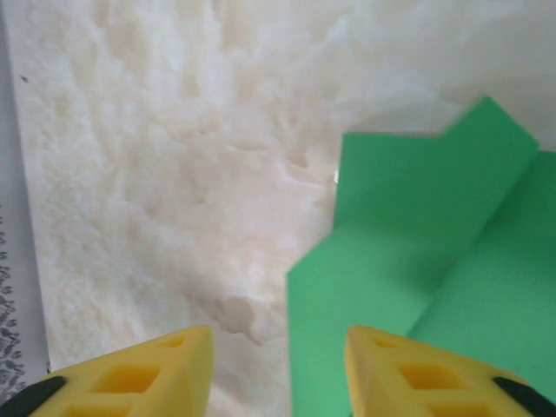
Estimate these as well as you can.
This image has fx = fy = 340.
I need the approach-axis distance from the fingertips to the green paper sheet at (x=377, y=271). Tell me briefly.
4.6 cm ahead.
For alignment with the green paper sheet at (x=377, y=271), what lateral step should the arm take? Tell me briefly.
Best guess: 4.0 cm right.
